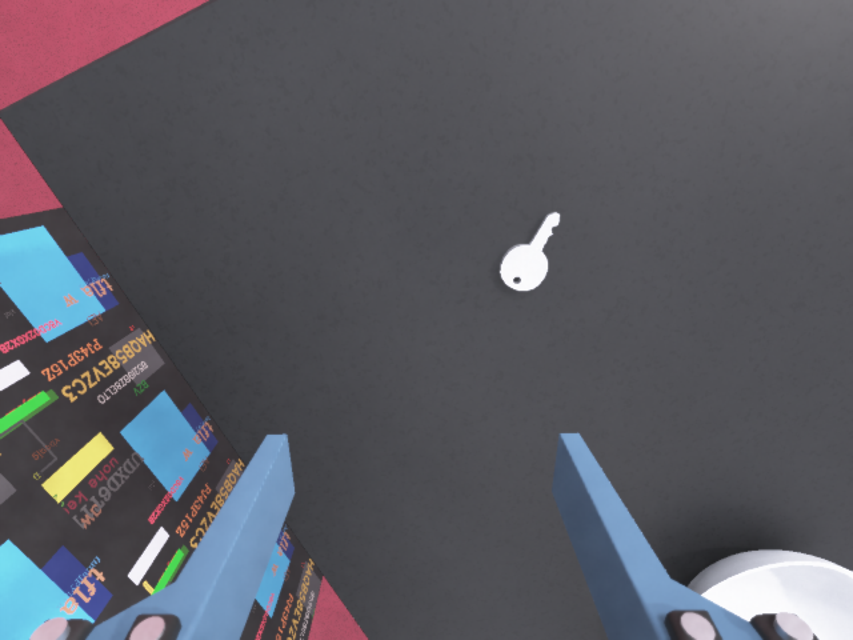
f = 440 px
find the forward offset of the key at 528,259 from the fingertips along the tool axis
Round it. 10 cm.
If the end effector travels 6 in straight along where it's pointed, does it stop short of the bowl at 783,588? No.
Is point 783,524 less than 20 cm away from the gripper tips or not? No.
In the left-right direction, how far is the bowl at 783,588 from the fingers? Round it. 24 cm to the right.
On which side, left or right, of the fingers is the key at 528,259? Right.
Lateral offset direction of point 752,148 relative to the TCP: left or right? Right.
